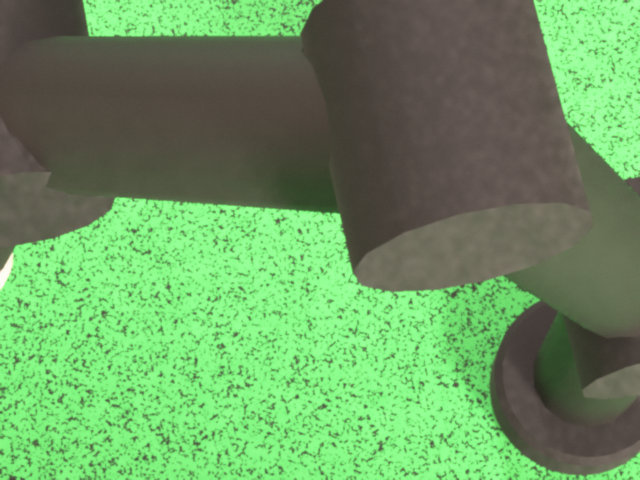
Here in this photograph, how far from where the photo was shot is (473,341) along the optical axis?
0.934 m

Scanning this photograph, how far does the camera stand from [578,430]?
883 mm

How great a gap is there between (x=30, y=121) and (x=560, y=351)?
32.9 cm

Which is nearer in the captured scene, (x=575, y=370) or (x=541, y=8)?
(x=575, y=370)

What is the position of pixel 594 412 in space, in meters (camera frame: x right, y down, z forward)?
(0.139, 0.087, 0.851)

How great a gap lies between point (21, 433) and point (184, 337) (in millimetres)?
103

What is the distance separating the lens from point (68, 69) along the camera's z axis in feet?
1.868

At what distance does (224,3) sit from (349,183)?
1.738 feet

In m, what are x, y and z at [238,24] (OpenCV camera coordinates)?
(-0.048, -0.127, 0.995)

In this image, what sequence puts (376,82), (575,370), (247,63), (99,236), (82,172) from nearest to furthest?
(376,82) < (247,63) < (82,172) < (575,370) < (99,236)

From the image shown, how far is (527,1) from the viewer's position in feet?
1.648

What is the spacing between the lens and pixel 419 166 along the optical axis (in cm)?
47.1

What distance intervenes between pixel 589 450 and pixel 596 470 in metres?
0.021

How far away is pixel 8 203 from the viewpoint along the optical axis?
1.971 feet

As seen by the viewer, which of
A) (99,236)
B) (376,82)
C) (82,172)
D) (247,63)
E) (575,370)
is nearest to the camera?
(376,82)

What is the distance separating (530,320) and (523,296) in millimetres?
42

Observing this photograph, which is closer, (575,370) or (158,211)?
(575,370)

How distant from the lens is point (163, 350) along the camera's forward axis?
93.2cm

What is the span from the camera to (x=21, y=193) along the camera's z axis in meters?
0.594

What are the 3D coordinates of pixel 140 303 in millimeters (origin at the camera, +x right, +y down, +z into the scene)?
(-100, 35, 940)

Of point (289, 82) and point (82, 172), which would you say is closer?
point (289, 82)

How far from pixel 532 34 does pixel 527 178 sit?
0.168 feet

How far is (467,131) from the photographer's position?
47.1 cm
